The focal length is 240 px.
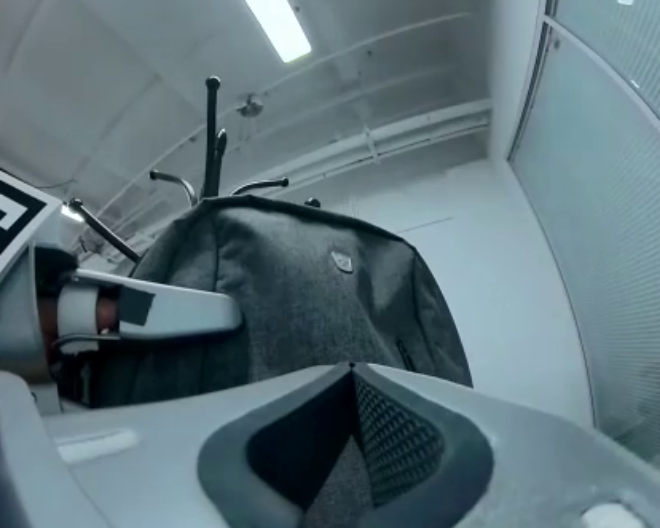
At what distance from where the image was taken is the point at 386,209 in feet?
6.541

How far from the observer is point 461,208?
1.681m

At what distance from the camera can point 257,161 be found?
2.421 m

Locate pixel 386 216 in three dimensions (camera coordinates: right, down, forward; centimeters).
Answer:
(47.8, -40.6, 197.4)

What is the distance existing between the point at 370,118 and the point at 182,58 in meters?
1.828

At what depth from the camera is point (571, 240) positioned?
935mm

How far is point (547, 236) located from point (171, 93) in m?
3.384

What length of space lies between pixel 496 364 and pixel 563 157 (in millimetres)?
1268

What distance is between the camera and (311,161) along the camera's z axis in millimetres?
1812

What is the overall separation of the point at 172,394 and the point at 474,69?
224.2 cm

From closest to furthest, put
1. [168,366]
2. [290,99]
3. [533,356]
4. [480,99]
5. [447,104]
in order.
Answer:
[168,366] → [533,356] → [480,99] → [447,104] → [290,99]

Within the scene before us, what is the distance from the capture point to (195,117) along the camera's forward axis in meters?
2.097

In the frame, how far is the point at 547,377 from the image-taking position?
1.054 metres

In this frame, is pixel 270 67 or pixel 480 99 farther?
pixel 270 67

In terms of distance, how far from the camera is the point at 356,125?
2.057 meters

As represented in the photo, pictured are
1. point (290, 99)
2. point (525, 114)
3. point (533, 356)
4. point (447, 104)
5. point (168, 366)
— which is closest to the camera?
point (168, 366)

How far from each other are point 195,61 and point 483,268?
9.613 feet

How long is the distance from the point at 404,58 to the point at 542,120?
54.50 inches

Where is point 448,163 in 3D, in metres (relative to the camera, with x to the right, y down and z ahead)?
(1.025, -0.874, 1.837)

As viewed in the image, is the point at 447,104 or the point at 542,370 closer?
the point at 542,370

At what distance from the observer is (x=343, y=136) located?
6.757 ft

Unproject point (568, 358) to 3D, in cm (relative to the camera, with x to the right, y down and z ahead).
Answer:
(139.8, 59.4, 100.1)

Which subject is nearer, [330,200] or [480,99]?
[480,99]
